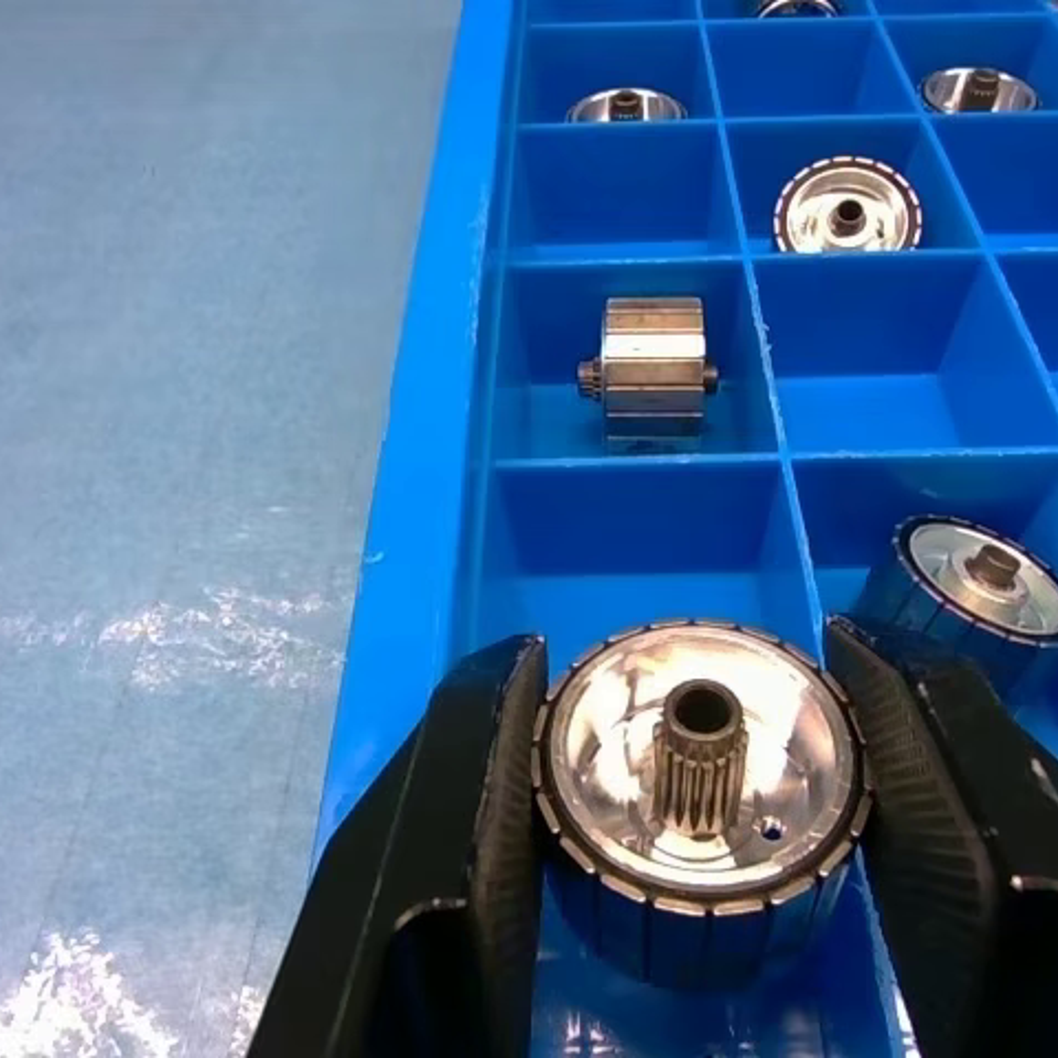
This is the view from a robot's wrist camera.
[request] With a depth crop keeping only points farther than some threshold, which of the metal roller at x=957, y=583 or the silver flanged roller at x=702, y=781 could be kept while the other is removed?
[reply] The metal roller.
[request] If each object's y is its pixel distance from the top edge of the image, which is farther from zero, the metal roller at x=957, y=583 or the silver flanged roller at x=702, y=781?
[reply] The silver flanged roller.
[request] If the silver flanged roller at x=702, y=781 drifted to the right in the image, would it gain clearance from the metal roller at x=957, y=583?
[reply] No.
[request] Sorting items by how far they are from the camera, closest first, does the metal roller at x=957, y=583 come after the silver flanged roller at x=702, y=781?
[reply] Yes.
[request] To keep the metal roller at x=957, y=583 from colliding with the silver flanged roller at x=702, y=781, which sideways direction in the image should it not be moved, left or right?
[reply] Left.
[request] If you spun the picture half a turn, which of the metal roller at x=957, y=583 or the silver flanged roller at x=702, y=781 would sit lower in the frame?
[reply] The metal roller.
